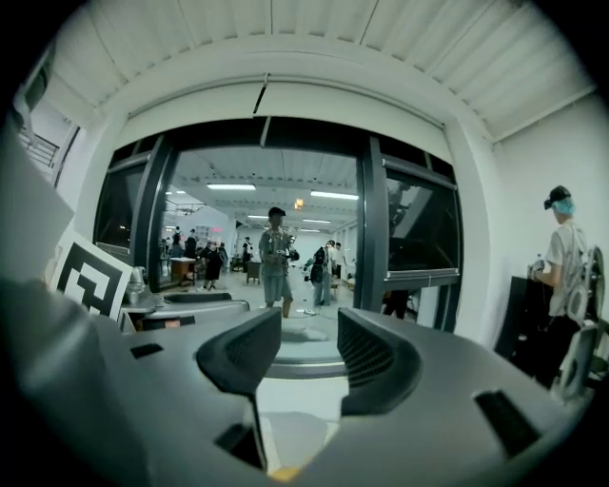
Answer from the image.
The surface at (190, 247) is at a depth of 4.068 m.
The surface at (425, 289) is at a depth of 1.196 m.
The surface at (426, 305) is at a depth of 1.143 m.
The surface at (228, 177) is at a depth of 3.013 m.
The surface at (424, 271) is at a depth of 0.821 m.
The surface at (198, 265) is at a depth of 3.510 m.
